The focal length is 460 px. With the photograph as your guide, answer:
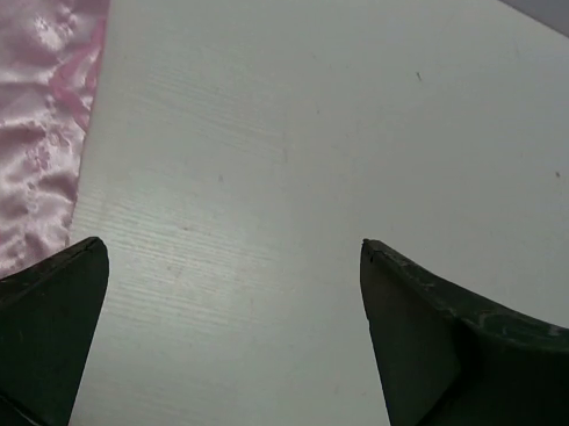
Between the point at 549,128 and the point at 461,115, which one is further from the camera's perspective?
the point at 549,128

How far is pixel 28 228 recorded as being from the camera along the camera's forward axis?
11.75 inches

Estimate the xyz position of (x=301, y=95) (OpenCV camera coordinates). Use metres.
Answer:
(0.015, -0.108, 0.417)

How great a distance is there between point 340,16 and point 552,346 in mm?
453

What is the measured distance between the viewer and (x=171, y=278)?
33.1 centimetres

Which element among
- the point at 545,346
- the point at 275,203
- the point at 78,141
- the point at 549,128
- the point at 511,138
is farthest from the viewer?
the point at 549,128

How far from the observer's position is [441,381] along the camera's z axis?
8.9cm

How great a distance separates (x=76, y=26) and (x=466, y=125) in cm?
39.3

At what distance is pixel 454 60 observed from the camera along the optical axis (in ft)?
1.689

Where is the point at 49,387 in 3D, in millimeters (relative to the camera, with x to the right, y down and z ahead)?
(-56, 41, 105)

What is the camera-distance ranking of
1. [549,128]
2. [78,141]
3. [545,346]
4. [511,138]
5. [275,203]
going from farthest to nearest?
[549,128], [511,138], [275,203], [78,141], [545,346]

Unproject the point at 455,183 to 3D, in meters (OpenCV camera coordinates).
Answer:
(0.170, -0.029, 0.467)

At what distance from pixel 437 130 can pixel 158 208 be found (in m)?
0.298

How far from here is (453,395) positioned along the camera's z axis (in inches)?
3.31

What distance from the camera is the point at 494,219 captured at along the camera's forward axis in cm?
47.4

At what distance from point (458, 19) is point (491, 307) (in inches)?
21.15

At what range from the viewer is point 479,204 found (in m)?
0.472

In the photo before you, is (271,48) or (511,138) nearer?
(271,48)

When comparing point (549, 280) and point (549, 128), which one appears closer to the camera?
point (549, 280)

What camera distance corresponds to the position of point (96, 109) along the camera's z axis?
33.8cm

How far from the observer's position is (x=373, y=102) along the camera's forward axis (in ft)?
1.482

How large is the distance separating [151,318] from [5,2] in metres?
0.266

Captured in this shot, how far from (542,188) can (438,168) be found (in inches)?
5.64
